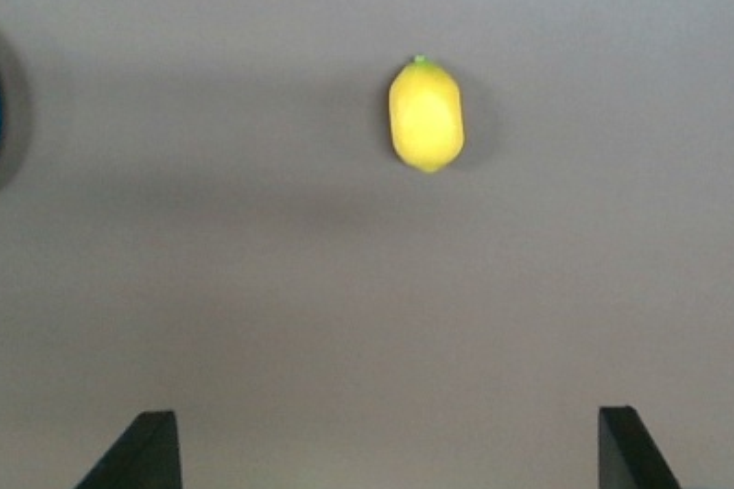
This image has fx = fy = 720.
Say how far the tool tip is from the yellow lemon.
=> Around 392 millimeters, I'd say.
